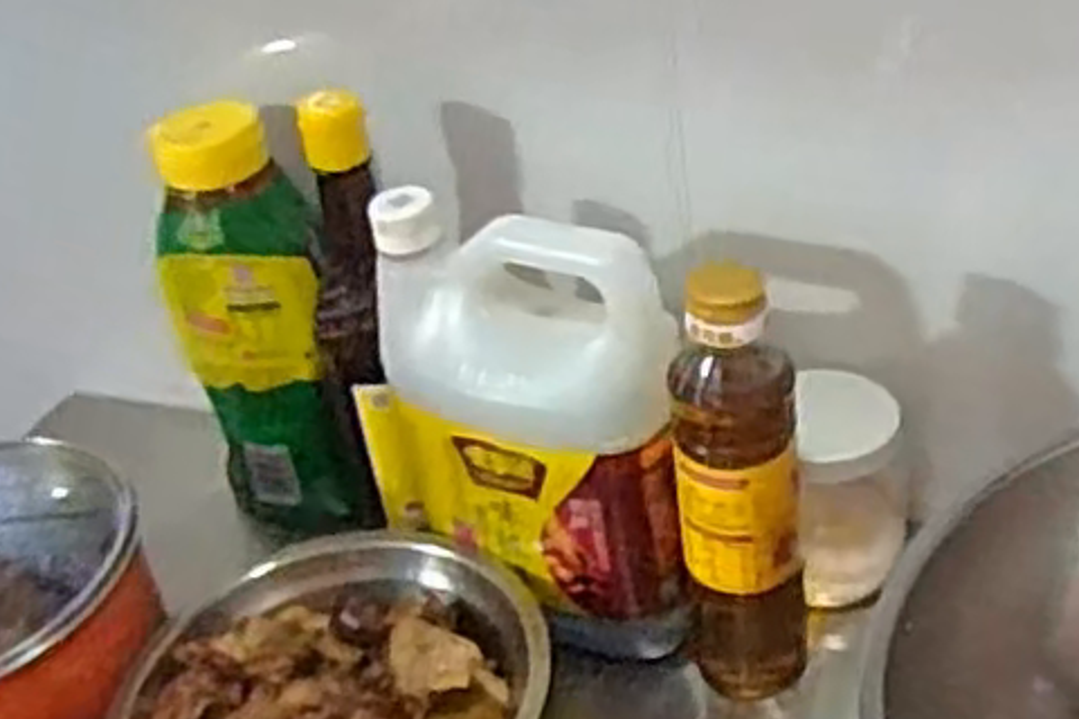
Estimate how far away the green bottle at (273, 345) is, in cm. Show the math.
Edges: (204, 101), (298, 537)
True size: about 23.9 cm
Apparent size = sqrt((298 - 204)^2 + (537 - 101)^2) = 446 px
Focal length: about 1440 px
Distance from the camera = focal length * true size / apparent size = 1440 * 23.9 / 446 = 77.2 cm
